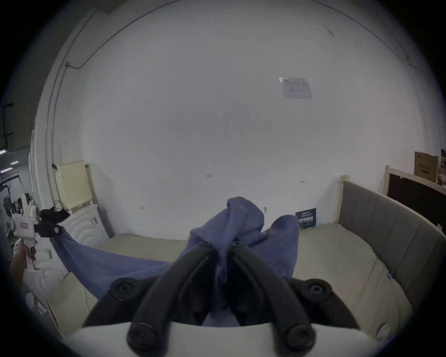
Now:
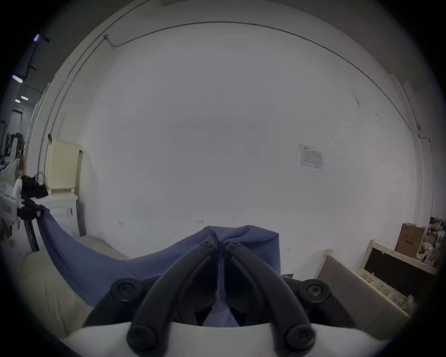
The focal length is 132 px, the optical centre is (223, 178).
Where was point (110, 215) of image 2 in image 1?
[132, 208]
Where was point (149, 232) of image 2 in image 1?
[170, 206]
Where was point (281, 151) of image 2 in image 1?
[264, 89]
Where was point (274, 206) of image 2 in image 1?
[276, 141]
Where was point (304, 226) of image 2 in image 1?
[314, 154]
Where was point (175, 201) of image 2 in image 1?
[183, 167]
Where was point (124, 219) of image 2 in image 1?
[145, 206]
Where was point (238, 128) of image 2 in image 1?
[215, 83]
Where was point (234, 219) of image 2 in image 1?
[242, 165]
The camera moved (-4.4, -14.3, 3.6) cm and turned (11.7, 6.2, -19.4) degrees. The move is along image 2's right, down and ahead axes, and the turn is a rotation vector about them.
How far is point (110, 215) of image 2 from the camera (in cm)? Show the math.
Match in image 1: (132, 208)
Lens distortion: too large to triangulate
Depth ≈ 73.7 cm
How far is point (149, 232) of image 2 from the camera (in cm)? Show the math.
Match in image 1: (170, 206)
Lens distortion: too large to triangulate
Depth ≈ 75.2 cm
